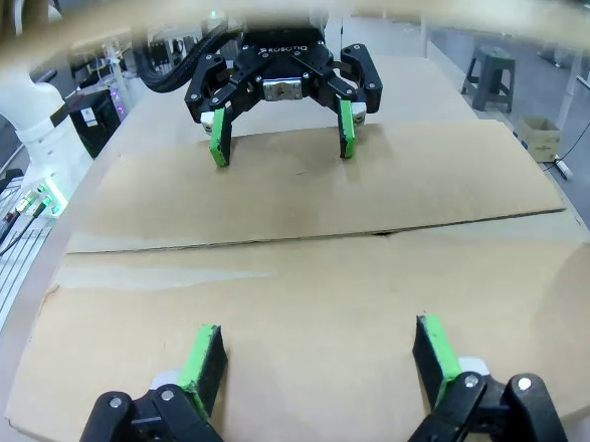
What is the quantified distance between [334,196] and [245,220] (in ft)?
0.19

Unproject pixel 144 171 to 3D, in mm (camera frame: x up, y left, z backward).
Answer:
(40, 122, -275)

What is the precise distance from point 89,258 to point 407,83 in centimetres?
56.3

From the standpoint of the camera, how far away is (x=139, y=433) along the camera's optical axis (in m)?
0.10

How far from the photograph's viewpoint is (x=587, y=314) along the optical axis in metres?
0.14

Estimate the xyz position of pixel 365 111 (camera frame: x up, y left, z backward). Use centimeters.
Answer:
(8.0, -5.1, -25.4)

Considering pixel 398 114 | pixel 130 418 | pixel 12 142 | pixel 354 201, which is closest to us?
pixel 130 418

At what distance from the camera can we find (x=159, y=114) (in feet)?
1.96

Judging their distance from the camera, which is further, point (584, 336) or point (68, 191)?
point (68, 191)

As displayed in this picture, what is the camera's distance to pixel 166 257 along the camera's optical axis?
0.21 meters

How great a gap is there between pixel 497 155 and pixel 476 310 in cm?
14.2

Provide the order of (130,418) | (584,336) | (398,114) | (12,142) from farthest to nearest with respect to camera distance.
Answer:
(12,142)
(398,114)
(584,336)
(130,418)

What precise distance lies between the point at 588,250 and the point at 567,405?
0.10 metres

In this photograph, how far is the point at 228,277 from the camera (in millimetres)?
189

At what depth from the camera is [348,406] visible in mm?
134

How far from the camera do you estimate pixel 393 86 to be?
0.58 m

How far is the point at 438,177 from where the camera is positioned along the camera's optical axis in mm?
232

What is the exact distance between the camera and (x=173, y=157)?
0.28 meters

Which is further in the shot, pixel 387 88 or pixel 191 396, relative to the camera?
pixel 387 88

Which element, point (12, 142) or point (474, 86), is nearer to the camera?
point (474, 86)

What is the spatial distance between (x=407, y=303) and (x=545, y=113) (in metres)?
2.70

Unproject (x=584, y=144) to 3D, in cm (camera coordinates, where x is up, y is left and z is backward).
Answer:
(51.8, -190.6, -181.7)

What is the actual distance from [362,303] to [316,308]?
0.02m
